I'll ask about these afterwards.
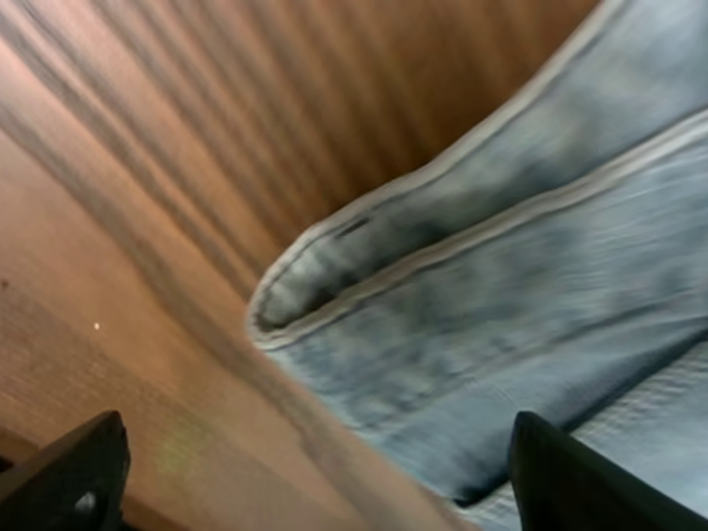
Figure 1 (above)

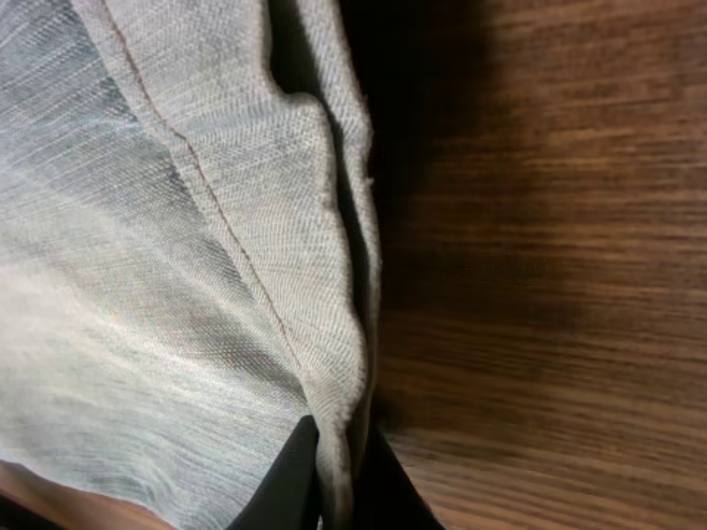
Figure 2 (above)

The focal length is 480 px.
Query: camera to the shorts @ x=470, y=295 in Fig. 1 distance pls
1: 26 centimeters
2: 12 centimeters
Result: 2: 12 centimeters
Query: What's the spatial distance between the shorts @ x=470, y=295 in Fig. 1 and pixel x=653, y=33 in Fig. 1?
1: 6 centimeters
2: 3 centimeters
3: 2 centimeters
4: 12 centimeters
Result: 1: 6 centimeters
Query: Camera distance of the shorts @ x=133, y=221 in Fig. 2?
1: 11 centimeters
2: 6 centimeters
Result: 1: 11 centimeters
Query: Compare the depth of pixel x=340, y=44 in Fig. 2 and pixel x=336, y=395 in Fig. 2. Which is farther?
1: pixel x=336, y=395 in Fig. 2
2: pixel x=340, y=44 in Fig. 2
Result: 1: pixel x=336, y=395 in Fig. 2
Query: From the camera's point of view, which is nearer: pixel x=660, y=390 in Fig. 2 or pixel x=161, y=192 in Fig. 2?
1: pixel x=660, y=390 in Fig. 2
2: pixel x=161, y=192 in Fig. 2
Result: 1: pixel x=660, y=390 in Fig. 2
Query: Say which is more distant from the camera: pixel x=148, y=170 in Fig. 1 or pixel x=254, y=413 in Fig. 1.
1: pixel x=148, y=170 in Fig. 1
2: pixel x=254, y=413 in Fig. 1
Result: 2: pixel x=254, y=413 in Fig. 1
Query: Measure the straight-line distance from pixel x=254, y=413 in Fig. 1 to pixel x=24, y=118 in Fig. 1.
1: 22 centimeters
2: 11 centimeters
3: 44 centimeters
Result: 2: 11 centimeters
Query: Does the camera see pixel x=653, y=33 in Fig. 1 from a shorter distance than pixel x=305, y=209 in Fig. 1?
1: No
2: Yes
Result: 2: Yes
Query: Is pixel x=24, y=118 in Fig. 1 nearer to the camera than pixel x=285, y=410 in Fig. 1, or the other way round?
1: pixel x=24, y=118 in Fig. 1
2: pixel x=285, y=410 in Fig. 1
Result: 1: pixel x=24, y=118 in Fig. 1
